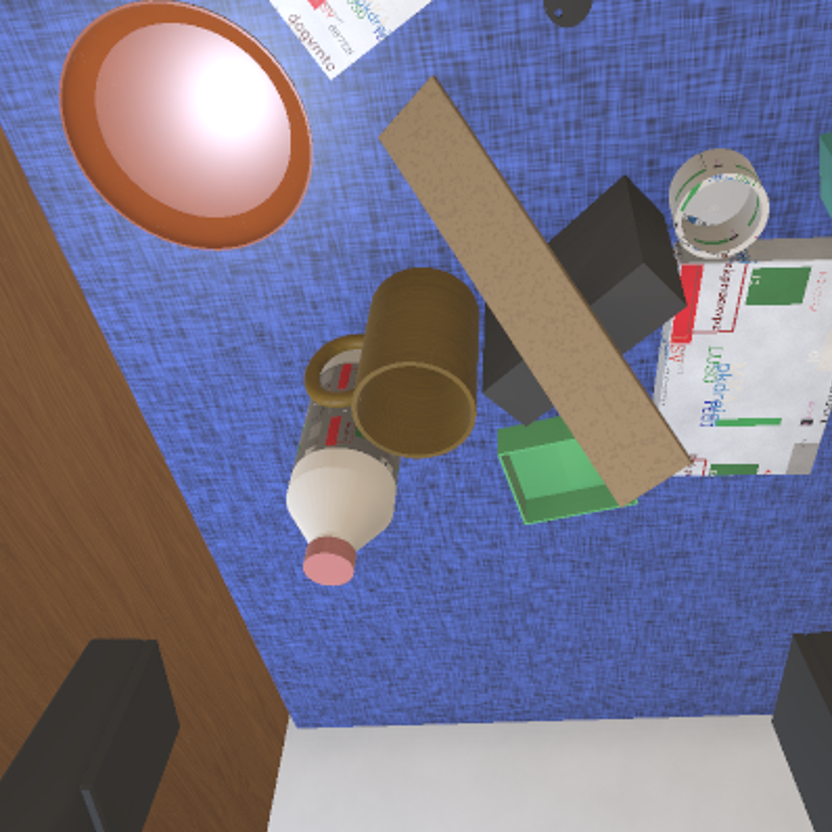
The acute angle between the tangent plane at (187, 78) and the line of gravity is 90 deg.
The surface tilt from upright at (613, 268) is 0 deg.
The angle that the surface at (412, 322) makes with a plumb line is 0 deg.
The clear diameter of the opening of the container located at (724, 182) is 4.4 centimeters.
